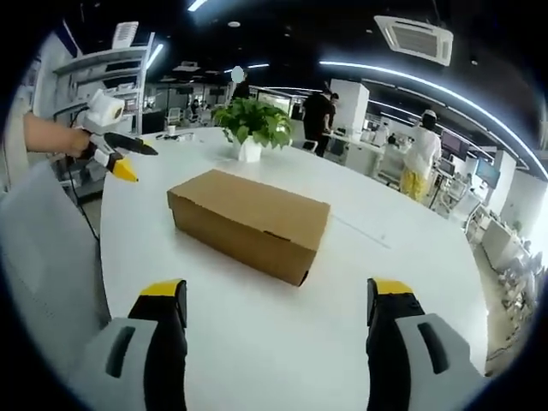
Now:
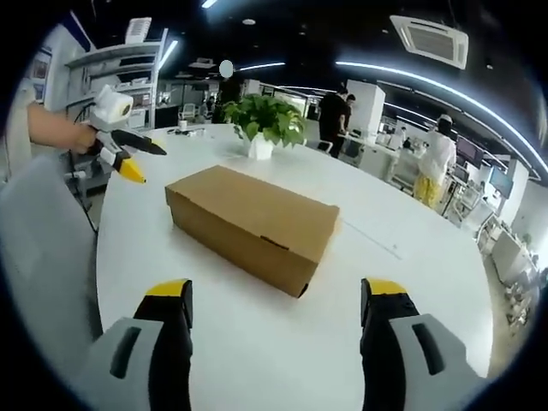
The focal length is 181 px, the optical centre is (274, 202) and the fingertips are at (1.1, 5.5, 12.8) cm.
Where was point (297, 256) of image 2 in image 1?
[297, 247]
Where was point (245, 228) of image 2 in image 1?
[248, 224]
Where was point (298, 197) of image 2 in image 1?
[291, 195]
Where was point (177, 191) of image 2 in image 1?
[181, 195]
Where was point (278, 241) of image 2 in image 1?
[280, 234]
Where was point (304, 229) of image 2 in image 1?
[300, 224]
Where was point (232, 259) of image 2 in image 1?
[233, 255]
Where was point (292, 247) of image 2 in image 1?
[293, 238]
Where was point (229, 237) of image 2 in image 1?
[231, 234]
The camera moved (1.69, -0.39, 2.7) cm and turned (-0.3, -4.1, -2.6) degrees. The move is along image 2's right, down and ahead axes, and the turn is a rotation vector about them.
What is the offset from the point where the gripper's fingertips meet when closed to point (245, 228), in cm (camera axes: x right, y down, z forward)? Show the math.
Match in image 1: (248, 224)
Lens distortion: small
With the camera's turn undone = (248, 224) rotated by (0.3, 4.1, 2.6) degrees = (260, 222)
Parallax in x = 260 - 245 = 15 px
Pixels from centre = 260 - 274 = -14 px
Depth = (focal length * move right - pixels from centre * move ahead) / parallax = (181 * 1.69 - (-14) * 2.7) / 15 = (305.89 - (-37.8)) / 15 = 343.69 / 15 = 22.9 cm
Right of the camera = (x - centre x) * depth / focal length = (245 - 274) * 22.9 / 181 = -3.7 cm
Down from the camera = (y - centre y) * depth / focal length = (228 - 202) * 22.9 / 181 = 3.3 cm
From the fingertips = (right, down, depth) - fingertips = (-3.7, 3.3, 22.9) - (1.1, 5.5, 12.8) = (-4.8, -2.2, 10.1) cm
Between the fingers? no
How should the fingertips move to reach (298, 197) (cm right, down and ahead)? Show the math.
Match in image 1: (291, 195)
Lens distortion: small
With the camera's turn undone = (291, 195) rotated by (0.3, 4.1, 2.6) degrees = (305, 195)
Parallax in x = 305 - 298 = 7 px, too small to triangulate
Depth ≈ 33.7 cm
Right of the camera = (x - centre x) * depth / focal length = (298 - 274) * 33.7 / 181 = 4.5 cm
Down from the camera = (y - centre y) * depth / focal length = (197 - 202) * 33.7 / 181 = -0.9 cm
From the fingertips = (right, down, depth) - fingertips = (4.5, -0.9, 33.7) - (1.1, 5.5, 12.8) = (3.4, -6.4, 20.9) cm
Between the fingers? no
